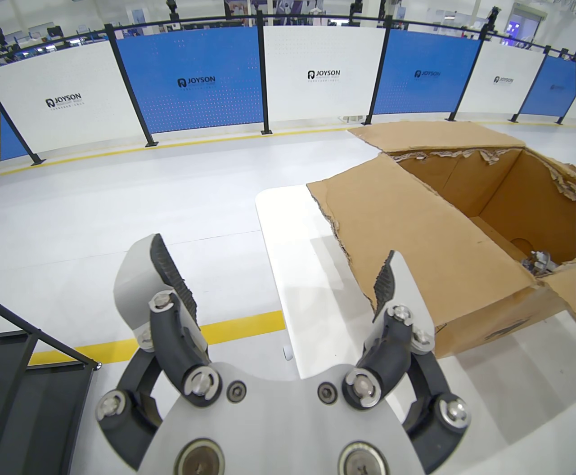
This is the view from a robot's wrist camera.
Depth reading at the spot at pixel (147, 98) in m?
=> 2.24 m
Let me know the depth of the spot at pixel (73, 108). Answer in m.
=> 2.12 m
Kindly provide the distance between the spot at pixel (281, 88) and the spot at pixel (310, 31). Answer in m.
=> 0.61 m
